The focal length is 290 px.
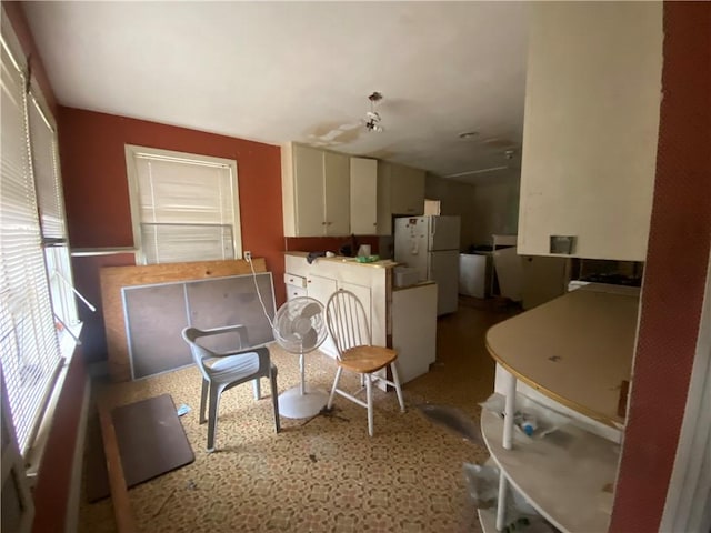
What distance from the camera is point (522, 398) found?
1.40 meters

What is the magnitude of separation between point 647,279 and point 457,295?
4117mm

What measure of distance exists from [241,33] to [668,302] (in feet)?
6.29

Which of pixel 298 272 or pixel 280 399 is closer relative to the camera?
pixel 280 399

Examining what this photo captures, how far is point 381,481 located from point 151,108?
314 centimetres

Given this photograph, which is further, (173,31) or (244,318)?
(244,318)

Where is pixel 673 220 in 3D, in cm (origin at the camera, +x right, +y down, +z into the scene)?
(56, -8, 51)

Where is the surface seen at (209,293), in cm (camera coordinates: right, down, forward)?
(-151, 28, 301)

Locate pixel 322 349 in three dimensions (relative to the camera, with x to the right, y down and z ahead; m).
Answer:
(-0.36, 0.90, 3.18)

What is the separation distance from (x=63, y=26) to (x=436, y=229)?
12.4 feet

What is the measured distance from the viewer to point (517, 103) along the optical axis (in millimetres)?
2266

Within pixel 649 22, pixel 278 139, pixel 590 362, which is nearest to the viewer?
pixel 649 22

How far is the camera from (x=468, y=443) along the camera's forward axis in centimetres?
182

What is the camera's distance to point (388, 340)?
7.76 ft

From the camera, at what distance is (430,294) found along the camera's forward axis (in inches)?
102

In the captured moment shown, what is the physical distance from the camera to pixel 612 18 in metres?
0.73

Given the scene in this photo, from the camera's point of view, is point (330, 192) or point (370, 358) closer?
point (370, 358)

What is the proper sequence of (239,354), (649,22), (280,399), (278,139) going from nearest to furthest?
(649,22) < (239,354) < (280,399) < (278,139)

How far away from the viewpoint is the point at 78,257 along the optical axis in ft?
8.19

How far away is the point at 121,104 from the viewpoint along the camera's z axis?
2.30m

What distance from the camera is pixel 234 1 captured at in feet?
4.09

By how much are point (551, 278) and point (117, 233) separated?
204 inches

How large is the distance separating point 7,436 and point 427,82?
245 centimetres
